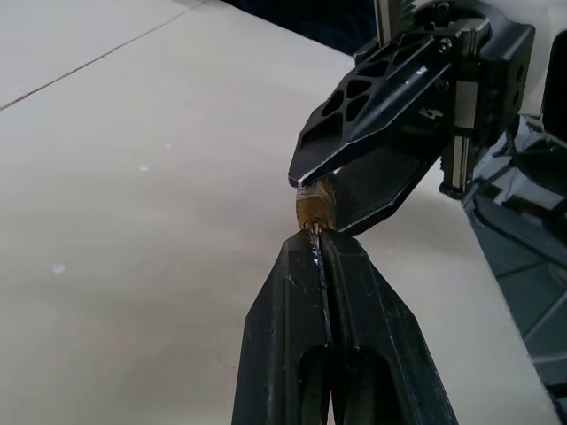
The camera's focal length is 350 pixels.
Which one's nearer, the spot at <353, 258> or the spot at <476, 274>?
spot at <353, 258>
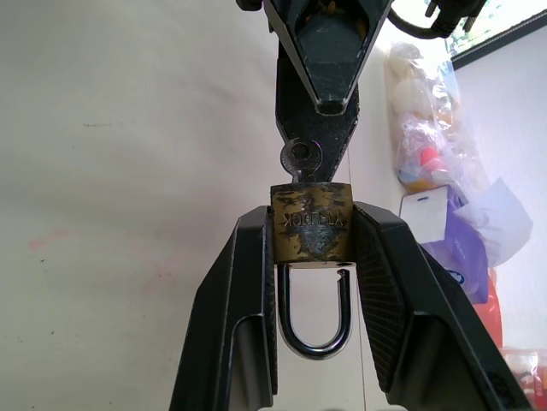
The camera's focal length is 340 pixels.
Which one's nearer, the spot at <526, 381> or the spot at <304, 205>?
spot at <304, 205>
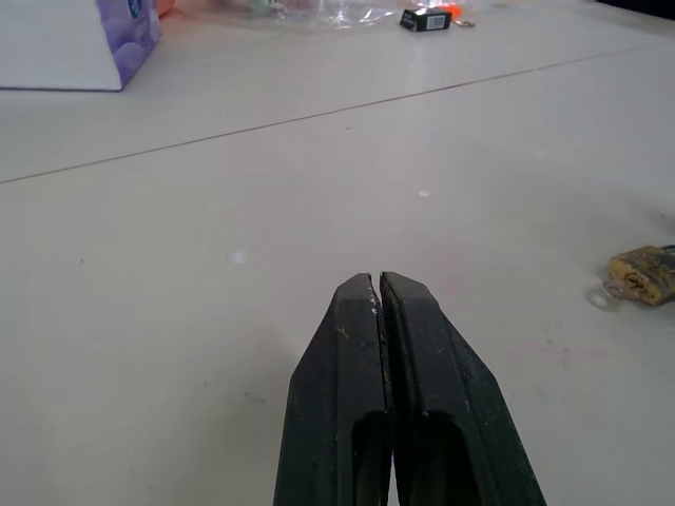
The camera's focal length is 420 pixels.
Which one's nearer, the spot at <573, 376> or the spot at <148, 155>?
spot at <573, 376>
